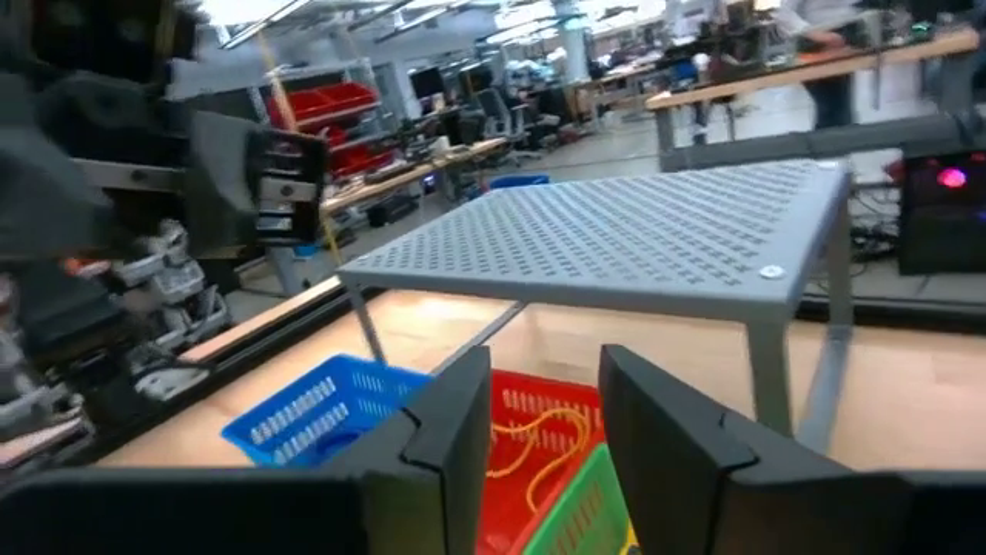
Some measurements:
Q: wrist camera: gripper needs up or down to point at the red tray near (x=539, y=417)?
A: The gripper, to aim squarely at the red tray near (x=539, y=417), must move in the image down.
Q: wrist camera: gripper needs up or down to point at the blue tray near (x=310, y=407)?
A: The gripper, to aim squarely at the blue tray near (x=310, y=407), must move in the image down.
Q: How far left/right must the TCP travel to sit in line with the blue tray near (x=310, y=407)?
A: The TCP must translate sideways to align with the blue tray near (x=310, y=407), by 16.7 cm to the left.
Q: Would the gripper still be short of the red tray near (x=539, y=417) after advancing 8 cm in the direction it points?
A: yes
Q: Given the gripper's current pointing direction, how far ahead of the fingertips is the blue tray near (x=310, y=407)?
A: Looking down the gripper's axis, the fingertips are behind the blue tray near (x=310, y=407) by 25.8 cm.
